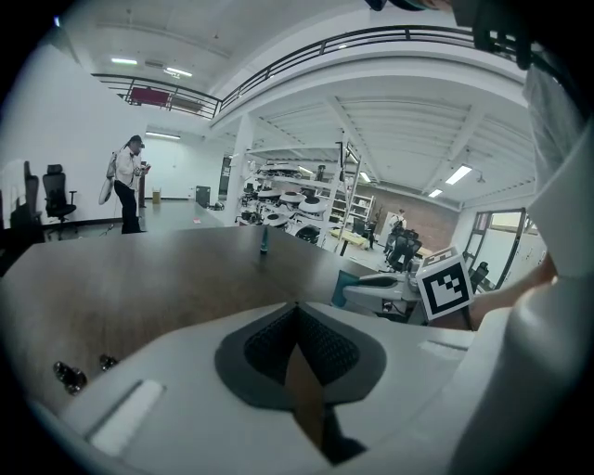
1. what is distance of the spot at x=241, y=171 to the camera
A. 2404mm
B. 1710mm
A. 2404mm
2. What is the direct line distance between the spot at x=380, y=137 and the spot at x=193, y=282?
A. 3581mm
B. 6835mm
A. 3581mm
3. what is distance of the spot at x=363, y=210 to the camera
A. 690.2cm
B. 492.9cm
B. 492.9cm
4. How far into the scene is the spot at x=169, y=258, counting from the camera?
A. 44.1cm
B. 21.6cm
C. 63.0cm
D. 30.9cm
D. 30.9cm
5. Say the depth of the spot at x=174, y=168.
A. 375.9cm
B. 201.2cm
A. 375.9cm
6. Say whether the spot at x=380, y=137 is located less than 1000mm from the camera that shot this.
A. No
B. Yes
A. No
